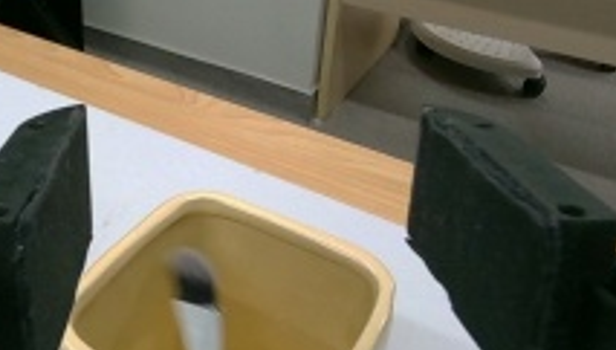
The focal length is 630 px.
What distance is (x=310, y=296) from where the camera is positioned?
220 millimetres

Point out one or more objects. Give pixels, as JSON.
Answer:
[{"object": "cup", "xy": [232, 345]}]

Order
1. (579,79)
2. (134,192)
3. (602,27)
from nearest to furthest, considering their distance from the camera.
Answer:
1. (134,192)
2. (602,27)
3. (579,79)

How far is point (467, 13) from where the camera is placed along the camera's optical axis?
1.390 m

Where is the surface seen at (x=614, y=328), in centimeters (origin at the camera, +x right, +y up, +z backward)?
(3.2, -1.6, -7.6)

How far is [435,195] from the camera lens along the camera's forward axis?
0.332ft

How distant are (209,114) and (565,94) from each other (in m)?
1.652

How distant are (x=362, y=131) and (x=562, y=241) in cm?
158.8

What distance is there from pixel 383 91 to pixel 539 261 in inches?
70.29

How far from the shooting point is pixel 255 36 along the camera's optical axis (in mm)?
1583

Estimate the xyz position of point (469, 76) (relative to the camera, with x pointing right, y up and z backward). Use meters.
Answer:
(0.474, 0.298, -1.964)

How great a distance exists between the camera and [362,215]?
394mm

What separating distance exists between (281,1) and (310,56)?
6.02 inches

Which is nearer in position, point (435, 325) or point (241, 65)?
point (435, 325)

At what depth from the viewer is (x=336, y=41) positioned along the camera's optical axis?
1.541 meters

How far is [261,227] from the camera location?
21.5 centimetres

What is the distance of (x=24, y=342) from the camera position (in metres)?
0.070

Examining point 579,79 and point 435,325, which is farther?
point 579,79
